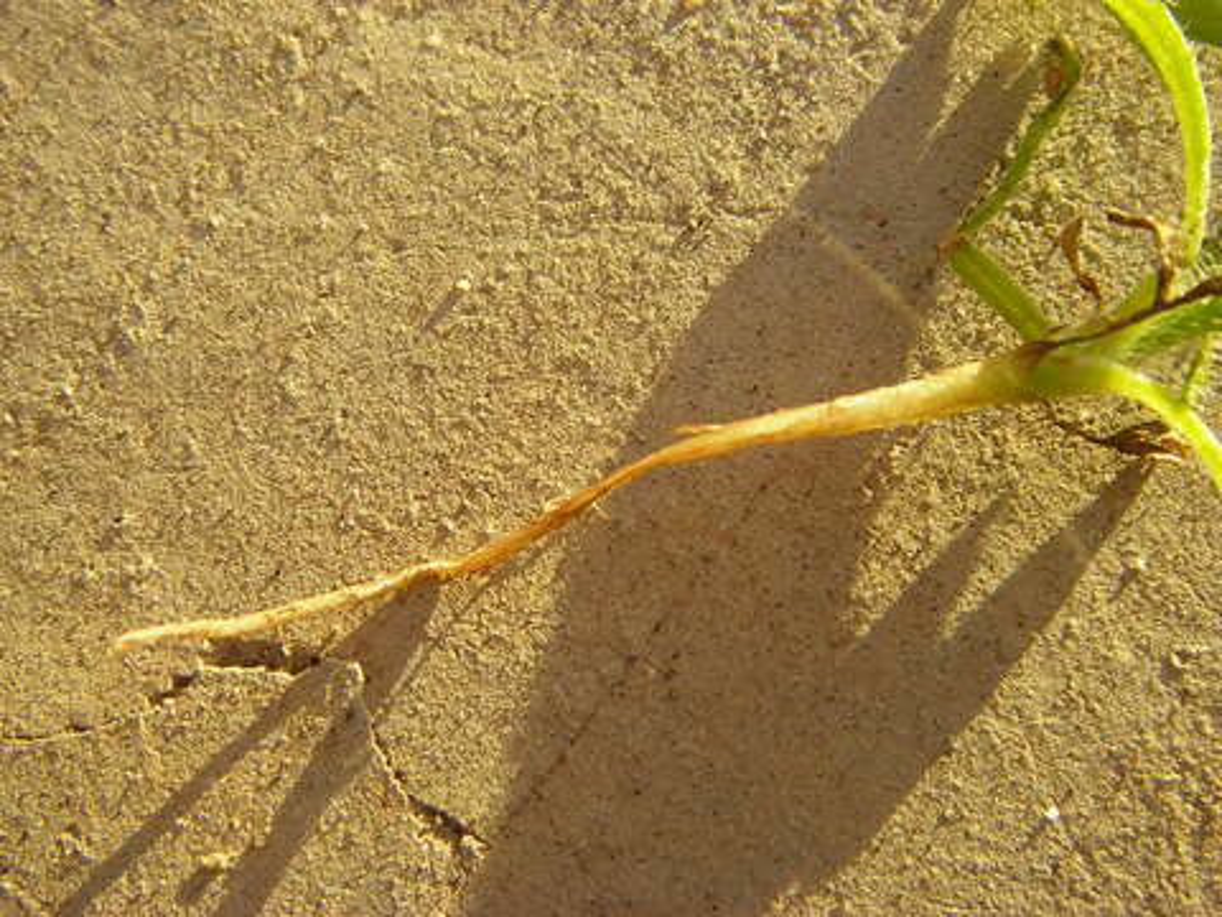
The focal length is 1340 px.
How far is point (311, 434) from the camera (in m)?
0.125
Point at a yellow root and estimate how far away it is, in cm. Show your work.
Pixel: (688, 449)
Opposite edges: (115, 648), (1032, 357)
Apparent size = √((1032 − 115)² + (648 − 357)²) = 962 px
Physical size ≈ 8.2 cm
Depth = focal length × physical size / apparent size = 1340 × 8.2 / 962 = 11.4 cm
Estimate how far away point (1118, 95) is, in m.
0.124
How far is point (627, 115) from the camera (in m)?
0.126
